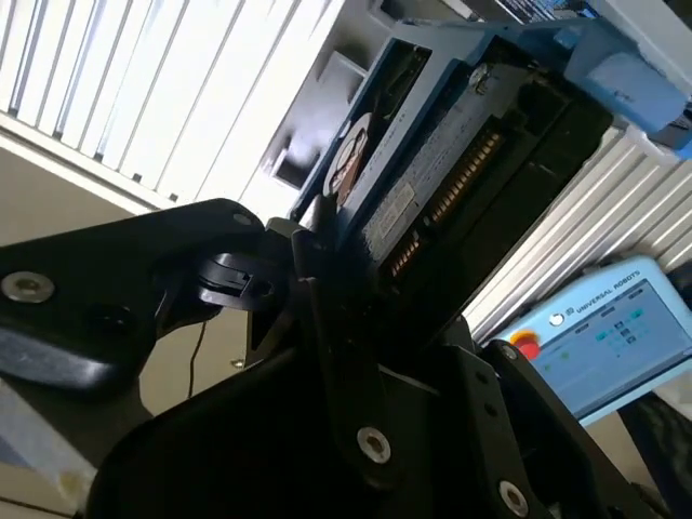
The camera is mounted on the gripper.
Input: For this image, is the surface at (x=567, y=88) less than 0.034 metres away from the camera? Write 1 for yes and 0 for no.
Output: 0
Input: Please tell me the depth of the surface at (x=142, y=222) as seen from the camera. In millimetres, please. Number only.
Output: 91
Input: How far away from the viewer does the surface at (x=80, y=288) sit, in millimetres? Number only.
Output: 69
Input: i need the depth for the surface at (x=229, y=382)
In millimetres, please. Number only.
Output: 74
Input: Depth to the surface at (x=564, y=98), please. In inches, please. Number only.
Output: 3.2
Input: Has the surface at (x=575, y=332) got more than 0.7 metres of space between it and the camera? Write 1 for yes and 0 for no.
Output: 0
